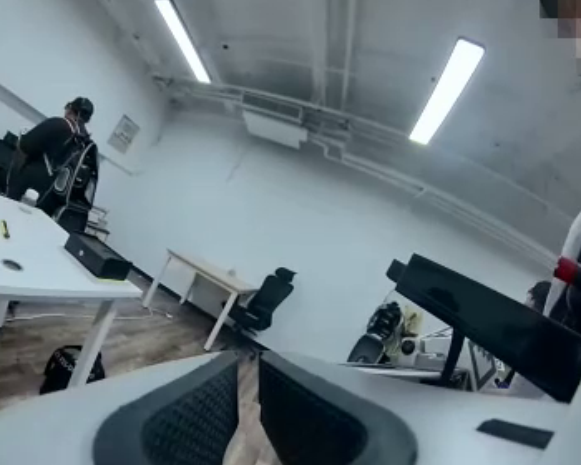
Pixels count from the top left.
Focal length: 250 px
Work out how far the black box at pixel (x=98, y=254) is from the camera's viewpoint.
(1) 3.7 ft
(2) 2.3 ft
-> (2)
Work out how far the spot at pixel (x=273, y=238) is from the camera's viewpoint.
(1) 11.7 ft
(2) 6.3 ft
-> (1)
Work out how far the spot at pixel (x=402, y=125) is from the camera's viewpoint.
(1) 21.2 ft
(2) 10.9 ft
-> (2)
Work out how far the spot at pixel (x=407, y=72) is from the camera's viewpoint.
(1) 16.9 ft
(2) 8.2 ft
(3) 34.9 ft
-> (2)
